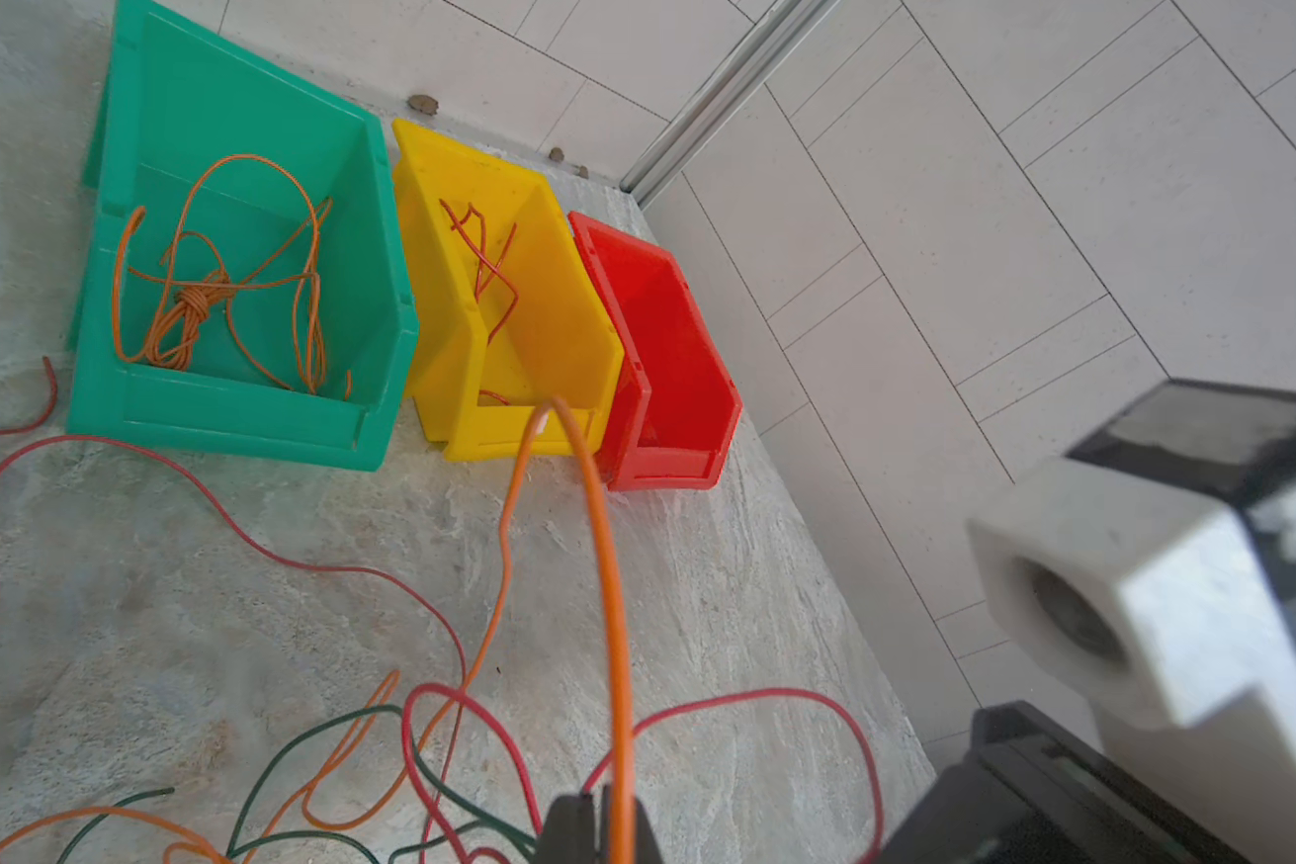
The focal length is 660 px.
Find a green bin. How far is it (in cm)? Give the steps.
Location: (198, 104)
Opposite edges: (229, 451), (271, 64)
Span in pixels = √((271 − 229)² + (451 − 64)²) = 389 px
True span ≈ 18.1 cm
Distance from the camera = focal length × true span / span in pixels = 660 × 18.1 / 389 = 30.7 cm
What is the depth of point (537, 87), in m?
0.60
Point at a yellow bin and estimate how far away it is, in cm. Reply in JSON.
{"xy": [468, 178], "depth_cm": 41.2}
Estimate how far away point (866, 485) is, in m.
0.66
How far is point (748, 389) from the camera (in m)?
0.73
